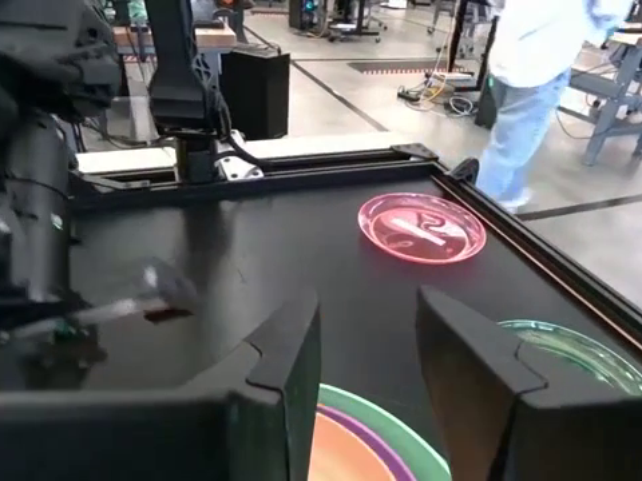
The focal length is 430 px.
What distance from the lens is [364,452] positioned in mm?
264

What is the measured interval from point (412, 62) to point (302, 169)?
16.149 feet

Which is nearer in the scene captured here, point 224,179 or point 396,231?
point 396,231

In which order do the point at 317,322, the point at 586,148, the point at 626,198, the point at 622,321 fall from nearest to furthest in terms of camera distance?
the point at 317,322, the point at 622,321, the point at 626,198, the point at 586,148

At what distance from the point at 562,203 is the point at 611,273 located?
0.68 metres

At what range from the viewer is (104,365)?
1.151 ft

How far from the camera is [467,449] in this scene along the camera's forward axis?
0.251 feet

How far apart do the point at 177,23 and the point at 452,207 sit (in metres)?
0.40

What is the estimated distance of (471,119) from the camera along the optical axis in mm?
3719

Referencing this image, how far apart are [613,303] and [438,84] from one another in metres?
4.08

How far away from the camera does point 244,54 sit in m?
2.52

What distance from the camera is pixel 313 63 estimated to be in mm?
5032

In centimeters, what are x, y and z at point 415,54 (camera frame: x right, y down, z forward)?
(114.2, -225.6, 520.8)

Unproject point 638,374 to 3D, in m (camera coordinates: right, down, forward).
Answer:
(0.275, 0.116, 0.368)

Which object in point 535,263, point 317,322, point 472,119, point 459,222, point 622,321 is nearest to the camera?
point 317,322

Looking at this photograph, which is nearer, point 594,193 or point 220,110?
point 220,110

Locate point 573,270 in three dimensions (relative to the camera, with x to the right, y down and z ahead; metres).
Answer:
(0.281, 0.033, 0.477)

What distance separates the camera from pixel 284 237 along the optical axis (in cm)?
52.3

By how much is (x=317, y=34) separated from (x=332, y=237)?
5679 millimetres

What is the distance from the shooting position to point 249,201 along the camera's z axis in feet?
1.94

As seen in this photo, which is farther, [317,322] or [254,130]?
[254,130]

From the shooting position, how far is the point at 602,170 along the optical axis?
9.844 ft

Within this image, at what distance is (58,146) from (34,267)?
0.07m
